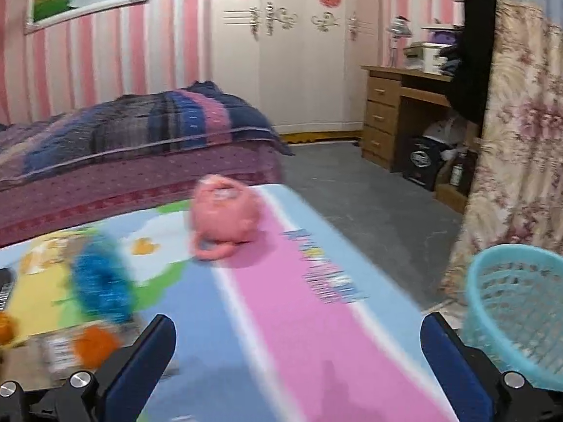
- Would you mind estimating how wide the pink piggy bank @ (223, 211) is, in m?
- About 0.084 meters
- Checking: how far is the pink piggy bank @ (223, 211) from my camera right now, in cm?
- About 32.9 centimeters
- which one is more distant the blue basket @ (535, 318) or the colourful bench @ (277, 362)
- The blue basket
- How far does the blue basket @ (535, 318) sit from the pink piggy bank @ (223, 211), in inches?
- About 19.1 inches
